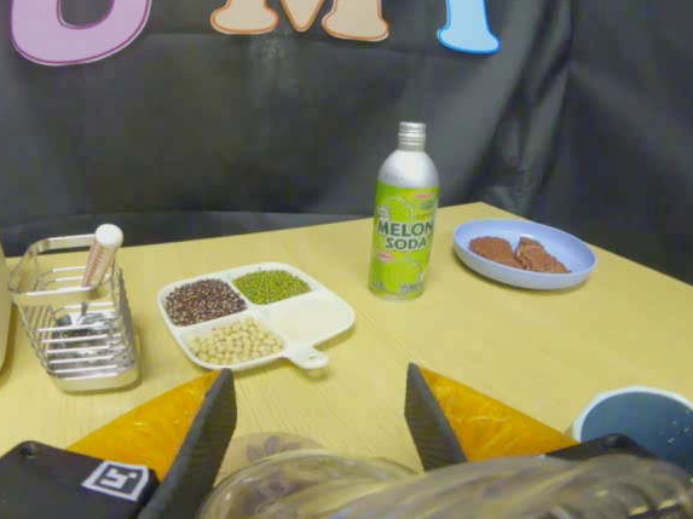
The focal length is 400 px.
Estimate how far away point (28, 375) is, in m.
0.215
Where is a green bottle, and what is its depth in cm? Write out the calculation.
Location: (406, 176)
Edges: (375, 207), (434, 214)
Apparent span = √((434 − 375)² + (214 − 207)²) = 59 px
Actual span ≈ 5.4 cm
Depth = focal length × actual span ÷ apparent span = 400 × 5.4 ÷ 59 = 36.6 cm
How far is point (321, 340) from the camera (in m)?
0.290
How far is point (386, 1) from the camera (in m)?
0.644
